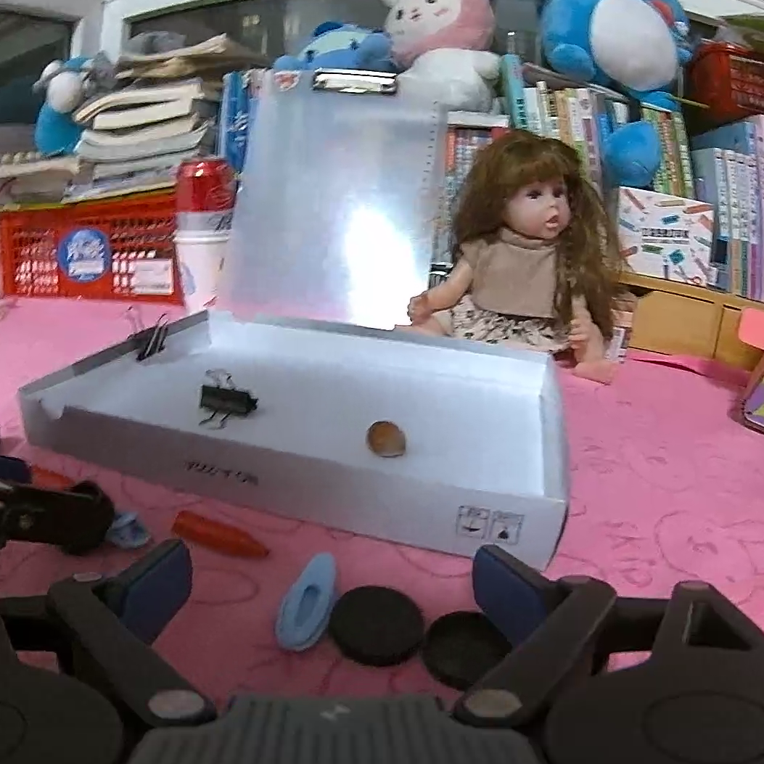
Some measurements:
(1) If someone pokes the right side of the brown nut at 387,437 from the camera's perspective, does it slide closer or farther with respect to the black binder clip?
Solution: Closer
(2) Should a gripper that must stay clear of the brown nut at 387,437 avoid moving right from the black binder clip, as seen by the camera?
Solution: Yes
